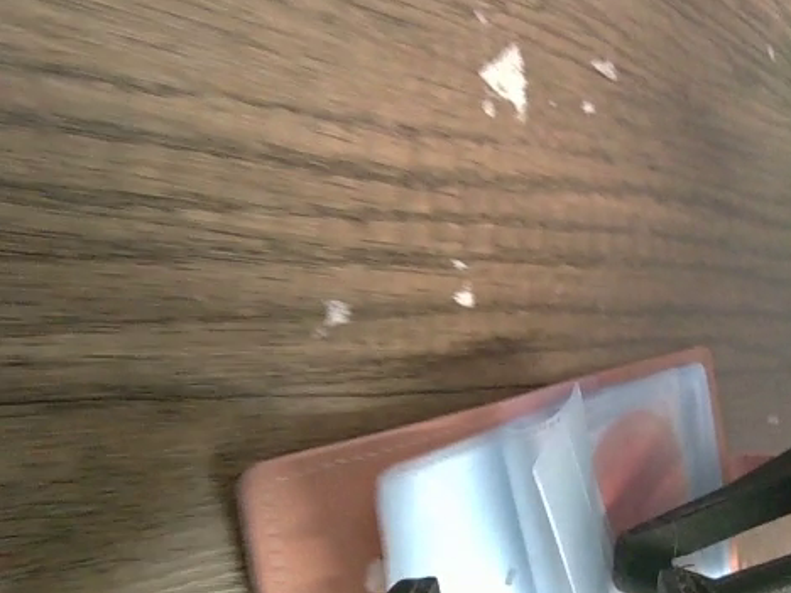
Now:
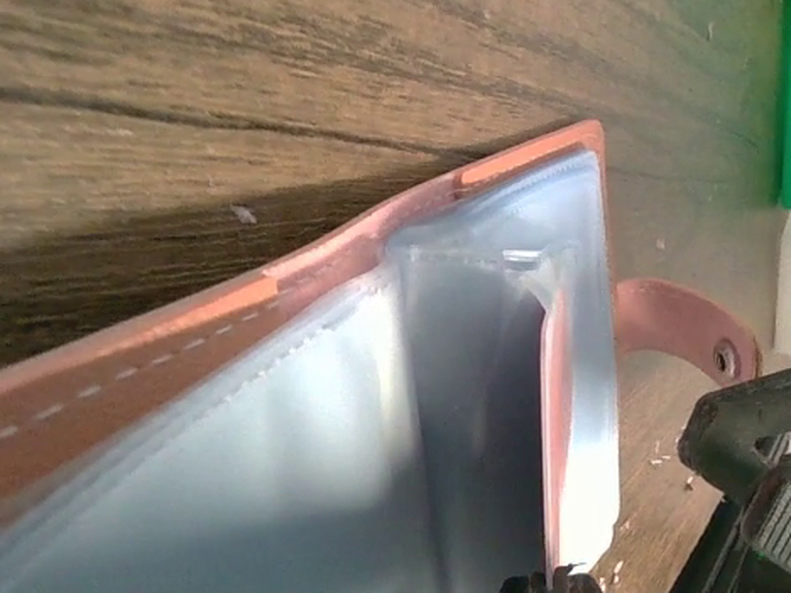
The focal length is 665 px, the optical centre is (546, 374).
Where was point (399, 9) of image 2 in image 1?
[550, 320]
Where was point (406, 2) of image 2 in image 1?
[553, 316]
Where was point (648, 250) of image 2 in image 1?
[758, 426]
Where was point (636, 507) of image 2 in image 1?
out of view
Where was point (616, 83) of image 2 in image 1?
[708, 318]
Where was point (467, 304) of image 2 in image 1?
[590, 467]
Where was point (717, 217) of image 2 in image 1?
out of view
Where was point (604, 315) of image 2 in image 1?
[703, 474]
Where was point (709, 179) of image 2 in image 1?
out of view
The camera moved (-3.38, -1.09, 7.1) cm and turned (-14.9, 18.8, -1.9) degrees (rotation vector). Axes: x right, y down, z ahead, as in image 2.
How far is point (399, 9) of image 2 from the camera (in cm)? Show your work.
Match in image 1: (550, 320)
Lens distortion: small
With the camera's turn undone = (550, 320) rotated by (14.9, -18.8, 1.9) degrees = (321, 124)
Shift in y = 124 - 9 = 115 px
Pixels from centre = 124 - 374 = -250 px
Depth = (focal length * move down - pixels from centre * move ahead) / shift = (665 * (-1.09) - (-250) * 7.1) / 115 = (-724.85 - (-1775)) / 115 = 1050.15 / 115 = 9.1 cm
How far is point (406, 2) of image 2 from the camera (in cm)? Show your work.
Match in image 1: (553, 316)
Lens distortion: small
With the camera's turn undone = (553, 316) rotated by (14.9, -18.8, 1.9) degrees = (325, 120)
Shift in y = 120 - 2 = 118 px
Pixels from centre = 120 - 374 = -254 px
Depth = (focal length * move down - pixels from centre * move ahead) / shift = (665 * (-1.09) - (-254) * 7.1) / 118 = (-724.85 - (-1803.4)) / 118 = 1078.55 / 118 = 9.1 cm
